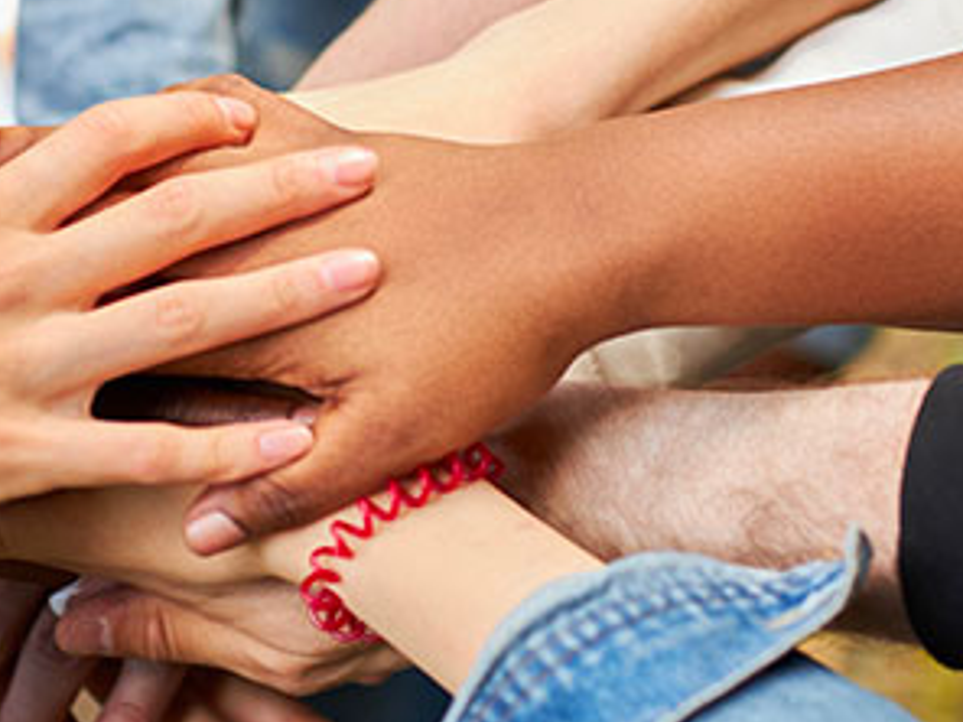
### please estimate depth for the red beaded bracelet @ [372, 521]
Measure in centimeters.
82.0 centimeters

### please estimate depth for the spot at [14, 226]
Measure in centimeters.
81.8 centimeters

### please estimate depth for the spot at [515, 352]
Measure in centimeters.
81.1 centimeters

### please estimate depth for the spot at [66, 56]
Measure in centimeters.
101.3 centimeters

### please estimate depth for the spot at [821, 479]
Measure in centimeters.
81.7 centimeters

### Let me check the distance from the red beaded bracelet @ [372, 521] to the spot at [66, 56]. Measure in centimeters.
24.6 centimeters

